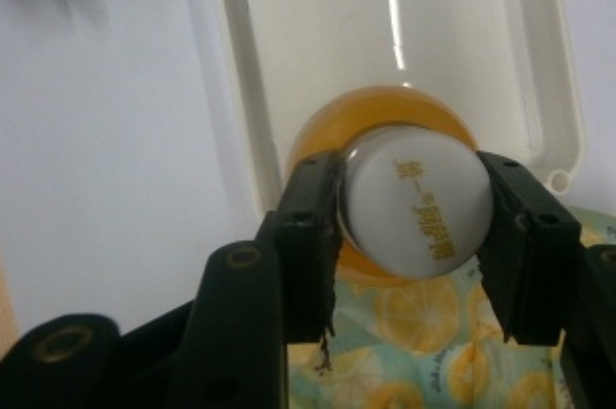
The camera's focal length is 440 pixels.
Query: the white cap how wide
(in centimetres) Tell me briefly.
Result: Just about 3.2 cm.
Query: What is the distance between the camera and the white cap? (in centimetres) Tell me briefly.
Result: 9.1 cm, roughly.
